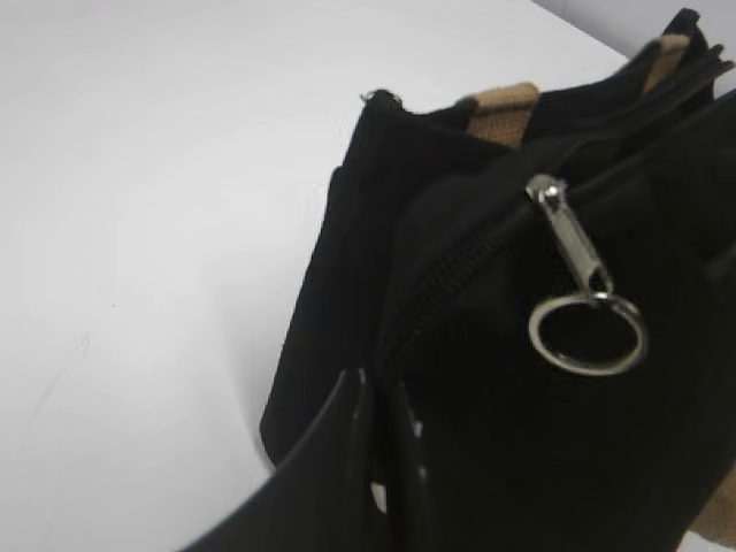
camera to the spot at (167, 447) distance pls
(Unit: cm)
roughly 22.1 cm
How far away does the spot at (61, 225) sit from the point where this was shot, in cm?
roughly 30.3 cm
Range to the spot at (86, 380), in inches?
roughly 9.4 in
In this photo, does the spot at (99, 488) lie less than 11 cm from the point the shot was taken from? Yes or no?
no
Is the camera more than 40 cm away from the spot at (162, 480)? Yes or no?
no
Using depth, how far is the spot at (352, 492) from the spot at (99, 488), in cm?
roughly 17.0 cm
